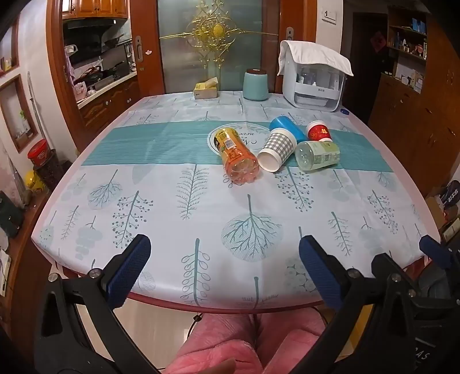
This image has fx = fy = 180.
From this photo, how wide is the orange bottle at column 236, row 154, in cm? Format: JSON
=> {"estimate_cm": 6.0}
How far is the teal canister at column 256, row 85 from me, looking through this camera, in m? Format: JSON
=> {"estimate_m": 0.710}
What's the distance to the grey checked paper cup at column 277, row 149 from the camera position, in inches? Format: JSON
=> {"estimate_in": 15.1}
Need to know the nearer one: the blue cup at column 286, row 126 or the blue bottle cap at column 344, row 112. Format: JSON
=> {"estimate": "blue cup"}
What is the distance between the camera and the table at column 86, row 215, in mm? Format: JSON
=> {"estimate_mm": 307}
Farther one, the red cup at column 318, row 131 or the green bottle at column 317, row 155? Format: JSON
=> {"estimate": "red cup"}
